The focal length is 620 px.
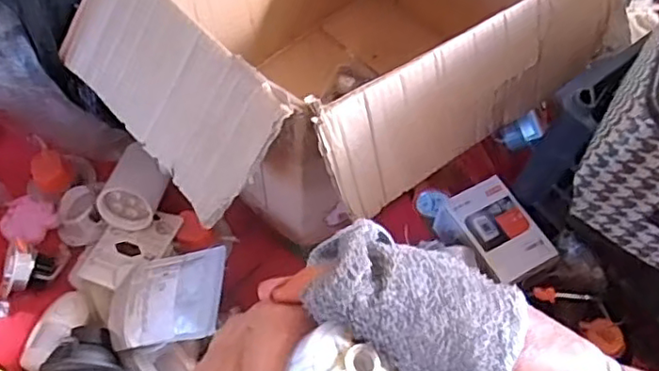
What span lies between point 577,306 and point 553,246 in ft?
0.271

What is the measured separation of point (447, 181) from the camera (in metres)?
0.946

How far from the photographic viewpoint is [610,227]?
594 mm

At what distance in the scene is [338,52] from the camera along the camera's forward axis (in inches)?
41.52

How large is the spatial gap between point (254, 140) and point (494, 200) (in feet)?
1.356

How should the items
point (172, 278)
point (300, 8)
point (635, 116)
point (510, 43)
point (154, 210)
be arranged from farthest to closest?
point (300, 8)
point (154, 210)
point (172, 278)
point (510, 43)
point (635, 116)

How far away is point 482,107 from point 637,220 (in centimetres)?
20.6

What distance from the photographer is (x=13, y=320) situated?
76.7 cm

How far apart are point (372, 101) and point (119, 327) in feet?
1.335

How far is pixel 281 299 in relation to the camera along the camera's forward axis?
26.6cm

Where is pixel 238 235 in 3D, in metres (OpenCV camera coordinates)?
(-0.133, 0.074, 0.907)

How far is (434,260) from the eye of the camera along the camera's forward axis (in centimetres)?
27.7

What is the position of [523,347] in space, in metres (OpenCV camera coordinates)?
(0.078, 0.065, 0.248)

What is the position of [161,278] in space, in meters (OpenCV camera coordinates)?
(-0.199, 0.110, 0.734)

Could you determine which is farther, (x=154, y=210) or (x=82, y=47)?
(x=154, y=210)

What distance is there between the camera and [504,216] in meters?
0.841

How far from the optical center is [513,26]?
64.8cm

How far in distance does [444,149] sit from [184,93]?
0.286 meters

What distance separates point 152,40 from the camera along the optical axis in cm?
63.9

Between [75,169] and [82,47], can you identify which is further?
[75,169]

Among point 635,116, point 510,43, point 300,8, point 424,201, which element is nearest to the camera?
point 635,116

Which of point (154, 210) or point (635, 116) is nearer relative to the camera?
point (635, 116)

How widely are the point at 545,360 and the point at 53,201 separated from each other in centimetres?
79.1
